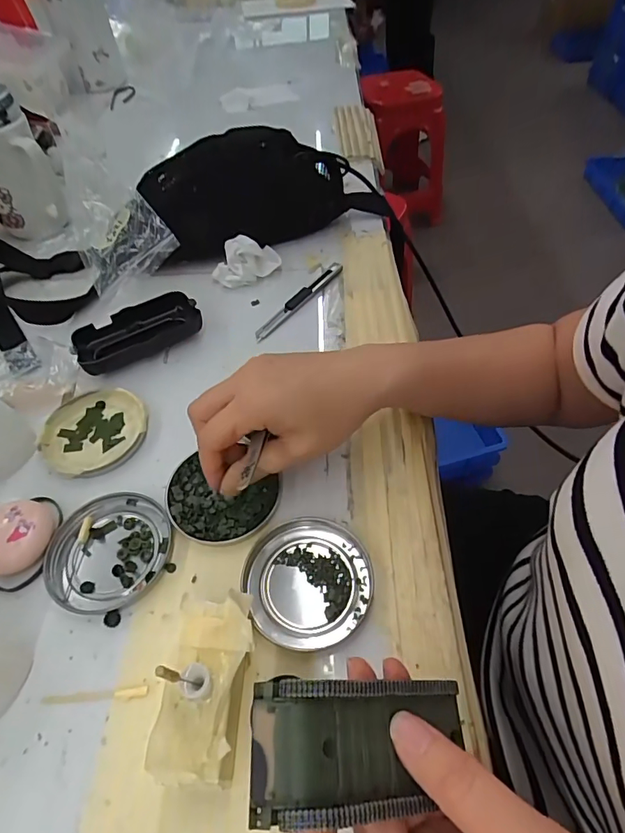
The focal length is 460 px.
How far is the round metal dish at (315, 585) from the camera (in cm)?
28.8
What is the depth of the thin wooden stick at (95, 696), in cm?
25.3
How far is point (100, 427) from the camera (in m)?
0.354
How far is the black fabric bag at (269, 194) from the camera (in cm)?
50.6
